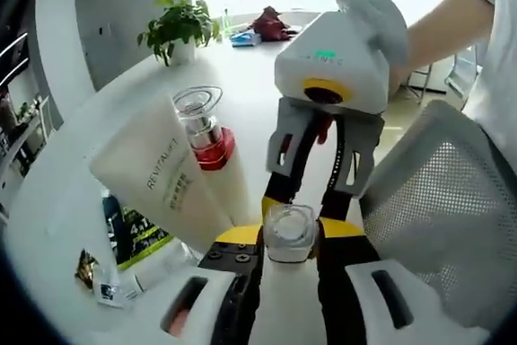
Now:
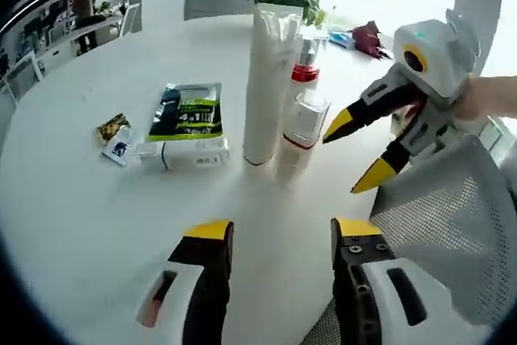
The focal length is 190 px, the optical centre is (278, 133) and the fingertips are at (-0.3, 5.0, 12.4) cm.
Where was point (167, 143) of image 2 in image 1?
[138, 274]
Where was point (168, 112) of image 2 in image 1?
[118, 229]
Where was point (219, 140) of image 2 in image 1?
[178, 246]
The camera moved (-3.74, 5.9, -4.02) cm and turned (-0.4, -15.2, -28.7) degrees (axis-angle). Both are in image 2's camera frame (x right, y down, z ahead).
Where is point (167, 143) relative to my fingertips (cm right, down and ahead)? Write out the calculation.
Same point in image 1: (138, 274)
Lens distortion: too large to triangulate
Depth ≈ 20.5 cm
Right of the camera ≈ -13.7 cm
Down from the camera ≈ 1.2 cm
Offset = (right, down, depth) - fingertips = (-13.7, 1.2, 20.5) - (-0.3, 5.0, 12.4) = (-13.4, -3.8, 8.1) cm
Between the fingers? no
